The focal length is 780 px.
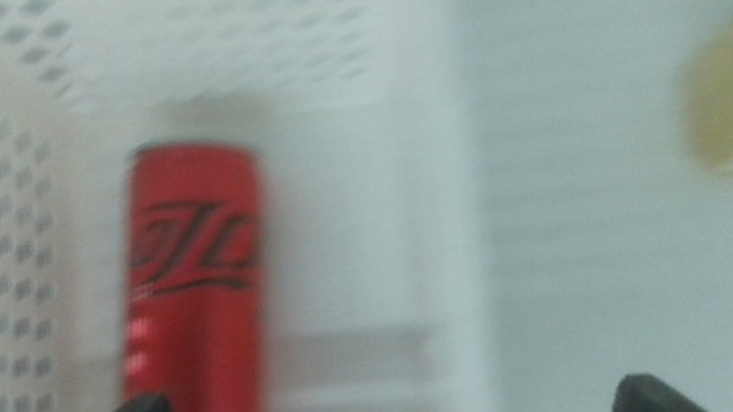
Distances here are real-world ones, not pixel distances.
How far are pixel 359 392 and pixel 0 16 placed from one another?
0.198 metres

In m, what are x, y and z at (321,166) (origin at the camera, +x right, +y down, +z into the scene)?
(-0.020, -0.018, 0.353)

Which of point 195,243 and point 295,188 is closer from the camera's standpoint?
point 195,243

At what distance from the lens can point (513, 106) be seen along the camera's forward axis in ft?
1.190

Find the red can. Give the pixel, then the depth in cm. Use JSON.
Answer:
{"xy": [190, 337], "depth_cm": 26.4}

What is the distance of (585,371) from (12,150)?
0.832ft

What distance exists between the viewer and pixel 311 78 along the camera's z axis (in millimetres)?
333

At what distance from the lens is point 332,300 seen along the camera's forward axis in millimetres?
338

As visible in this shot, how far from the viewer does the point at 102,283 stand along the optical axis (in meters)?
0.343

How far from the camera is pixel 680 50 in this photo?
36.2 cm

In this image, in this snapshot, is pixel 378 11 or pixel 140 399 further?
pixel 378 11

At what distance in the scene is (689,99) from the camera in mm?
357

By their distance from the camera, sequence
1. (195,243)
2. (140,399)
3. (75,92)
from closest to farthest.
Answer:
(140,399)
(195,243)
(75,92)

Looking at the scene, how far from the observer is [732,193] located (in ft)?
1.140

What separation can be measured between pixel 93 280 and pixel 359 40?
0.157 m

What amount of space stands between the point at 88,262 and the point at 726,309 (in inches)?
11.01

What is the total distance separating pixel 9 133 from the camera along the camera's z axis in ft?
1.018

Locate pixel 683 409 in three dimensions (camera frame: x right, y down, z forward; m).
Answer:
(0.042, 0.027, 0.102)
